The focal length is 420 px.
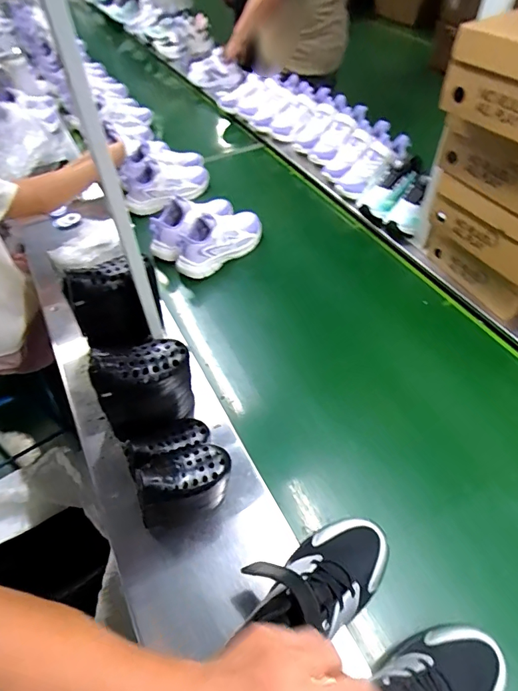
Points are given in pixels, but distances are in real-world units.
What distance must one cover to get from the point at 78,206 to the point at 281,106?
73.7 cm

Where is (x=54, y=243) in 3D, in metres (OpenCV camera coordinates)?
(-0.535, -0.266, 1.113)

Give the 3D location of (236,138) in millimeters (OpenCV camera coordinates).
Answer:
(-86, -777, 1591)

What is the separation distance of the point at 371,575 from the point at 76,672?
0.350m

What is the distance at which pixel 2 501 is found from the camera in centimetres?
107.9

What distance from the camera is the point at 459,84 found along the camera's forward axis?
0.648 meters

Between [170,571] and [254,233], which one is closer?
[170,571]

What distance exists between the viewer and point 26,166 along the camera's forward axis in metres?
1.303

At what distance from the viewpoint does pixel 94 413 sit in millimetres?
770

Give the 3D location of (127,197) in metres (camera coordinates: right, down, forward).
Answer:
(-0.354, -0.399, 1.143)

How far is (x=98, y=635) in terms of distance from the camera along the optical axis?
33.9 centimetres

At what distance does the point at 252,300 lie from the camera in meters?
1.024

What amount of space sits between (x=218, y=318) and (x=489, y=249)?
58.0cm

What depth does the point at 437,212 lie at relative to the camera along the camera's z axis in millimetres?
853

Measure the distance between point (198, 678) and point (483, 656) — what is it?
0.333m

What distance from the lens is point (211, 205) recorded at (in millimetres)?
1092

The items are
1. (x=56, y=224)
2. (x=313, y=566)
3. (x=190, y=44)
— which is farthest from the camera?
(x=190, y=44)

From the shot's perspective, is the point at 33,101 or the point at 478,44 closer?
the point at 478,44

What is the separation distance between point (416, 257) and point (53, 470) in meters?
1.083

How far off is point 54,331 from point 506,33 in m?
0.935

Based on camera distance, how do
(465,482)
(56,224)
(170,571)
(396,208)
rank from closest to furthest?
1. (170,571)
2. (465,482)
3. (396,208)
4. (56,224)

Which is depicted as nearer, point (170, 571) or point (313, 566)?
point (313, 566)

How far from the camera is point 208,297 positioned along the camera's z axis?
40.21 inches
